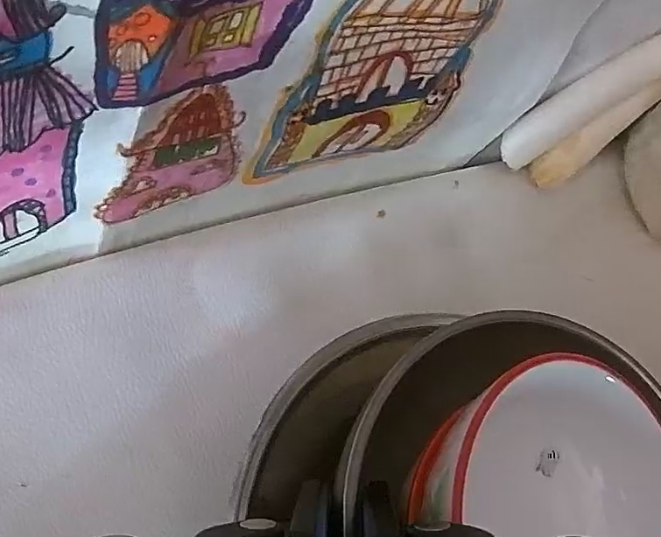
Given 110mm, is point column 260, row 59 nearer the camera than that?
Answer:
nope
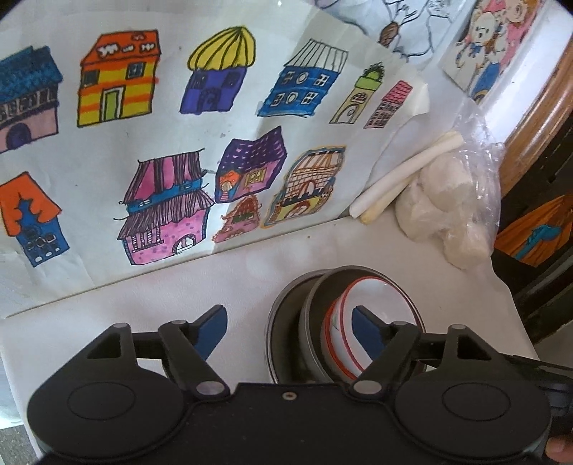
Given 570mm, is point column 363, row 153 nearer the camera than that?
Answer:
yep
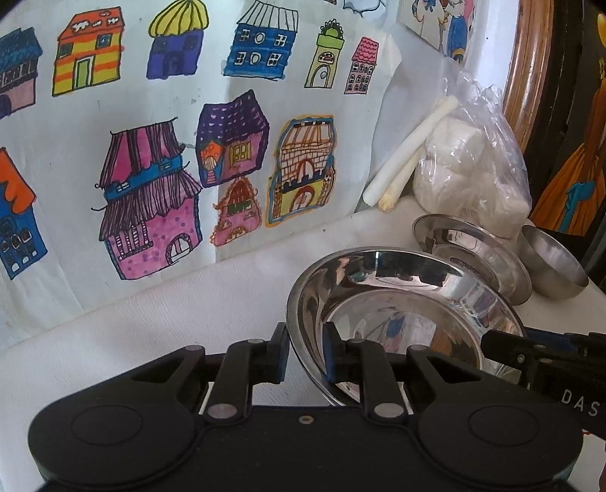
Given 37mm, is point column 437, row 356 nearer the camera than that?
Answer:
nope
